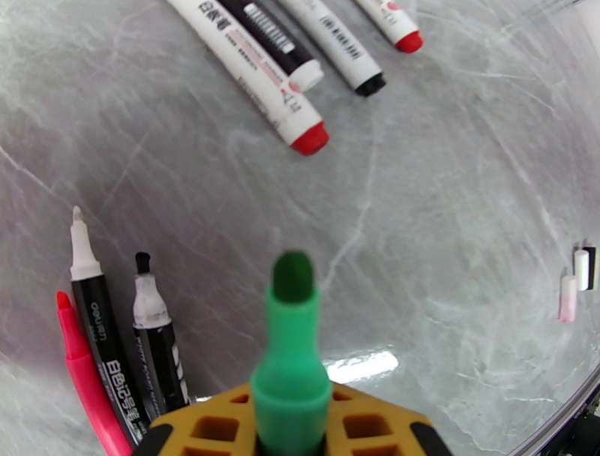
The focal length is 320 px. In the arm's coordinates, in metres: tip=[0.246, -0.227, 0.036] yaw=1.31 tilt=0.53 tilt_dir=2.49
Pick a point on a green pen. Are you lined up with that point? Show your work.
Green pen: at (290, 385)
Spot straight below the gripper: (281, 355)
Gap right in the picture ≈ -0.012 m, after correcting for the viewing angle (in raw pixels, the point is right of the landing spot)
Gap up in the picture ≈ 0.023 m, after correcting for the viewing angle (in raw pixels, the point is below the landing spot)
Picture right, in the arm's axes = (cos(yaw), sin(yaw)) = (cos(1.31), sin(1.31)) = (0.258, 0.966)
Picture up, in the arm's axes = (-sin(yaw), cos(yaw)) = (-0.966, 0.258)
Move = gap right * picture right + gap up * picture up = -0.012 * (0.258, 0.966) + 0.023 * (-0.966, 0.258) = (-0.025, -0.006) m
Goal = tip + move = (0.246, -0.227) + (-0.025, -0.006) = (0.221, -0.233) m
Length of the move = sqrt((-0.025)^2 + (-0.006)^2) = 0.026 m
Lined up (within 0.02 m)? 0.026 >= 0.02, so no
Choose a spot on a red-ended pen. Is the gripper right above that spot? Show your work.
Red-ended pen: at (78, 358)
Spot straight below the gripper: (281, 355)
Gap right in the picture ≈ -0.083 m
Gap up in the picture ≈ 0.001 m
Picture right, in the arm's axes = (cos(yaw), sin(yaw)) = (cos(1.31), sin(1.31)) = (0.258, 0.966)
Picture up, in the arm's axes = (-sin(yaw), cos(yaw)) = (-0.966, 0.258)
Move = gap right * picture right + gap up * picture up = -0.083 * (0.258, 0.966) + 0.001 * (-0.966, 0.258) = (-0.022, -0.080) m
Goal = tip + move = (0.246, -0.227) + (-0.022, -0.080) = (0.224, -0.307) m
Length of the move = sqrt((-0.022)^2 + (-0.080)^2) = 0.083 m
Lined up (within 0.02 m)? 0.083 >= 0.02, so no
